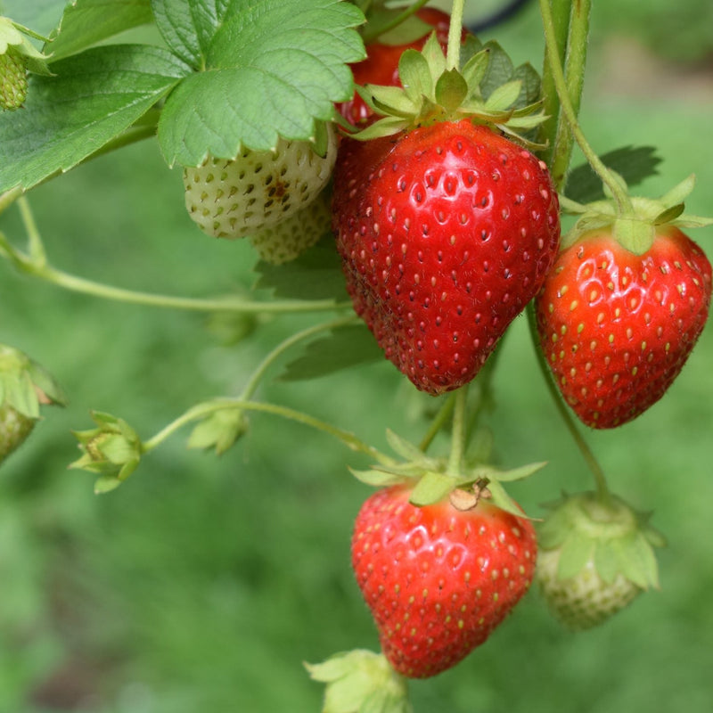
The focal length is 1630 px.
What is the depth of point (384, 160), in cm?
24.1
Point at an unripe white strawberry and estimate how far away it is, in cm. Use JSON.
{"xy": [257, 186], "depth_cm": 24.2}
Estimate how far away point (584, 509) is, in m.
0.29
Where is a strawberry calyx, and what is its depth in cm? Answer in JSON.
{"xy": [456, 93], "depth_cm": 23.4}
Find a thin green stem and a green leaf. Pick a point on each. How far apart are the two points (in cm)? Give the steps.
Thin green stem: pixel (266, 409), depth ≈ 28.5 cm
Green leaf: pixel (334, 354), depth ≈ 30.1 cm
Offset across the image ≈ 1.5 cm
Depth offset = 30.1 − 28.5 = 1.6 cm
Distance = √(offset across the image² + depth offset²) = √(1.5² + 1.6²) = 2.2 cm
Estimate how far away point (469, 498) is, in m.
0.27
